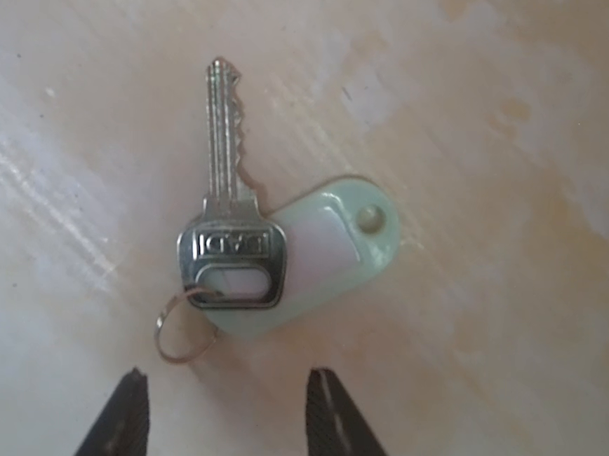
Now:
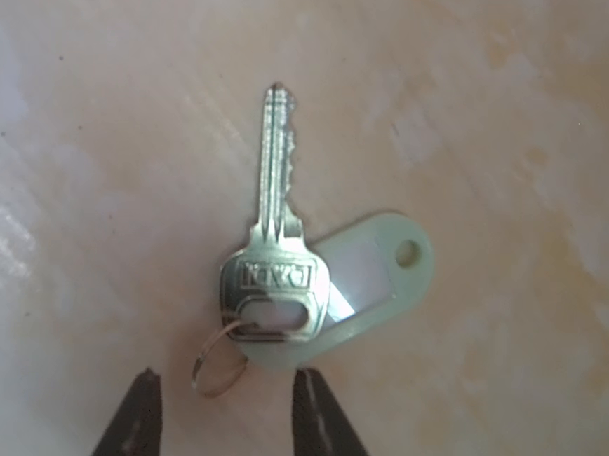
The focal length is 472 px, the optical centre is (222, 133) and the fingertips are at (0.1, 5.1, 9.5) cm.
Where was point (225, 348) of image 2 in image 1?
[190, 315]
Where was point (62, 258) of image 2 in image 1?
[37, 234]
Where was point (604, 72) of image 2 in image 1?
[589, 11]
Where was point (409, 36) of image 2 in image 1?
out of view
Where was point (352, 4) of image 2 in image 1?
out of view
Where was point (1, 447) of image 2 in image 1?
[5, 403]
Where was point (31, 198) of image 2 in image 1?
[6, 182]
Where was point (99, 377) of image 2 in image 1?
[78, 343]
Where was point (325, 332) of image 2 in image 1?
[290, 299]
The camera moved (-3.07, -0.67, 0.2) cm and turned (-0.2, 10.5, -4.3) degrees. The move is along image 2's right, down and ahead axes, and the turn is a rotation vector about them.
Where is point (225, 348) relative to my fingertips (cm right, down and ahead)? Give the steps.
Same point in image 1: (190, 315)
Lens distortion: small
Without the rotation = (190, 315) rotated by (0.2, -10.5, 4.3) degrees = (87, 313)
Disparity in x = 87 - 225 = -138 px
Pixels from centre = 87 - 222 = -135 px
Depth = (focal length * move right - pixels from centre * move ahead) / disparity = (472 * (-3.07) - (-135) * 0.2) / (-138) = (-1449.04 - (-27)) / (-138) = -1422.04 / (-138) = 10.3 cm
Right of the camera: about 0.1 cm
Down from the camera: about 4.4 cm
Offset = (right, down, depth) - fingertips = (0.1, 4.4, 10.3) - (0.1, 5.1, 9.5) = (0.0, -0.7, 0.8) cm
Between the fingers? maybe
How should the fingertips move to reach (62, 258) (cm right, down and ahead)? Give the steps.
Same point in image 1: (37, 234)
Lens distortion: small
Without the rotation = (37, 234) rotated by (0.2, -10.5, 4.3) degrees = (-80, 223)
Disparity in x = -80 - 62 = -142 px
Pixels from centre = -80 - 222 = -302 px
Depth = (focal length * move right - pixels from centre * move ahead) / disparity = (472 * (-3.07) - (-302) * 0.2) / (-142) = (-1449.04 - (-60.4)) / (-142) = -1388.64 / (-142) = 9.8 cm
Right of the camera: about -3.3 cm
Down from the camera: about 2.4 cm
Offset = (right, down, depth) - fingertips = (-3.3, 2.4, 9.8) - (0.1, 5.1, 9.5) = (-3.4, -2.7, 0.3) cm
Between the fingers? no
